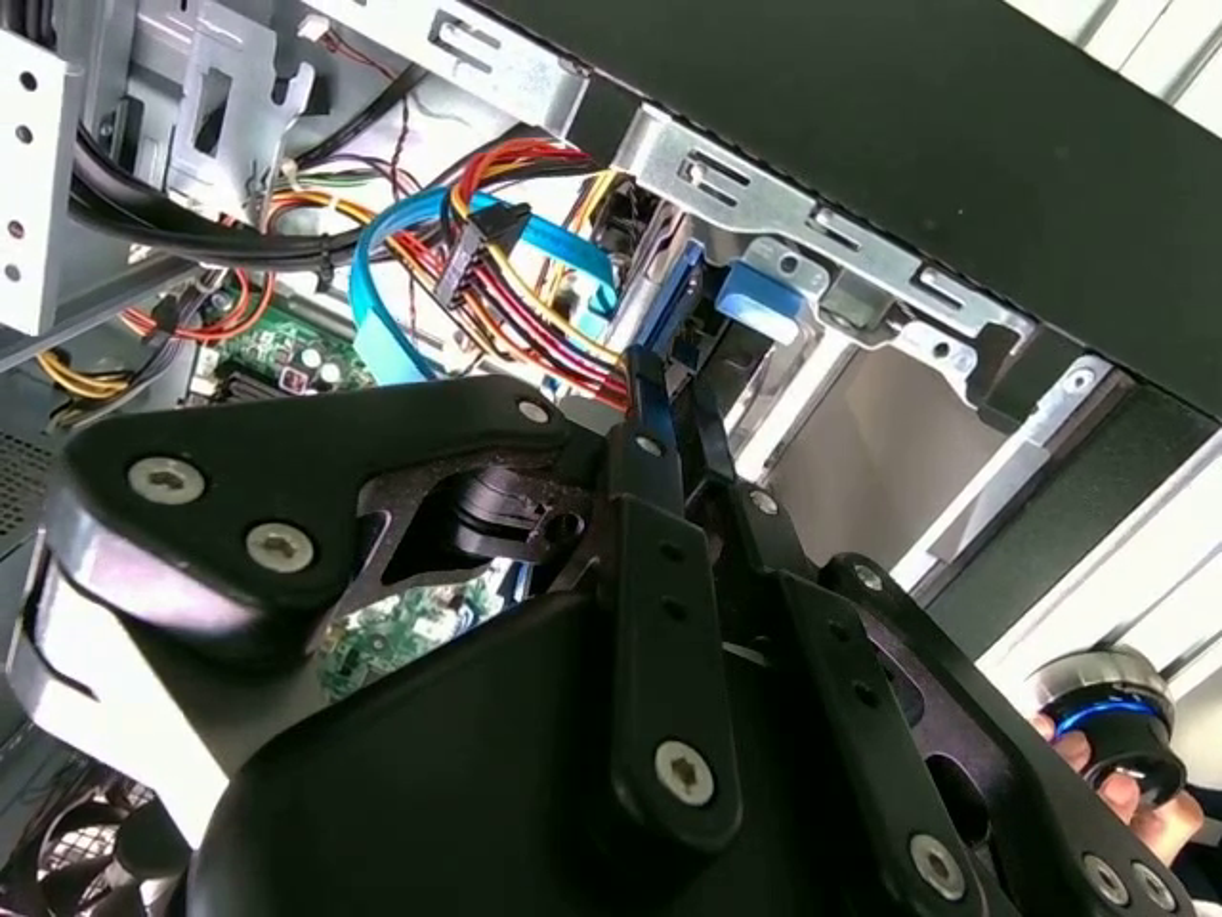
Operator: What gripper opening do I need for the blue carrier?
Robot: Around 0.011 m
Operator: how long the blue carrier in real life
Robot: Around 0.017 m
